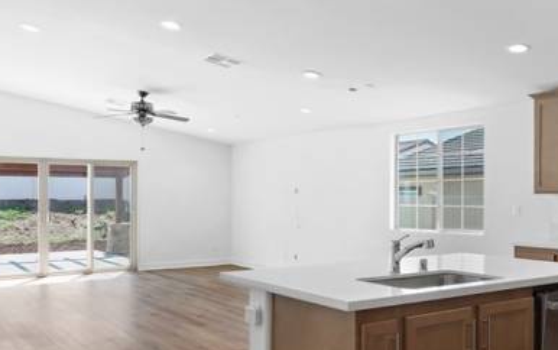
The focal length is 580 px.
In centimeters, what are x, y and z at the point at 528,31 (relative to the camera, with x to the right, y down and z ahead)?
(174, -100, 400)

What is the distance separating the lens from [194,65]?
6.17 metres

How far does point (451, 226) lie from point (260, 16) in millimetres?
3807

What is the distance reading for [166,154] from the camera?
1056cm

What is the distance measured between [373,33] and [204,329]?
10.5 ft

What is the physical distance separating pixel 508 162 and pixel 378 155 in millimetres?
2077

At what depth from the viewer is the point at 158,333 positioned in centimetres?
549

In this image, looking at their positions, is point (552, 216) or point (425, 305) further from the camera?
point (552, 216)

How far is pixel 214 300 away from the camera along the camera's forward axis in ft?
23.6

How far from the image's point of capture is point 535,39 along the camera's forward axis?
414cm

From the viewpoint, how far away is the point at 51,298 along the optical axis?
7.48 meters

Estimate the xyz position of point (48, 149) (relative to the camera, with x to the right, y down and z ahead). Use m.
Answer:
(-3.72, -0.40, 9.52)

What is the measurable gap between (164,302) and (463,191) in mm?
3849

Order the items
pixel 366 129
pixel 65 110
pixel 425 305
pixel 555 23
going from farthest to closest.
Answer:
pixel 65 110
pixel 366 129
pixel 555 23
pixel 425 305

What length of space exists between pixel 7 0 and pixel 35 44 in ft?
4.59

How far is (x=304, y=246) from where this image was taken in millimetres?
9133

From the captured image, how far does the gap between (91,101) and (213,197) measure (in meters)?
2.98

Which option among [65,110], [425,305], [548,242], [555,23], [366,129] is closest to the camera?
[425,305]

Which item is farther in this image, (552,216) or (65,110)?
(65,110)

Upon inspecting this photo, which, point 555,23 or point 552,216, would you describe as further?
point 552,216

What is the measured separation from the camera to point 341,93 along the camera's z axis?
6.54 m

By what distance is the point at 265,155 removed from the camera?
400 inches

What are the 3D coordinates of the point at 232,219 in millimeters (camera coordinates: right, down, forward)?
(-894, 864, 11167)
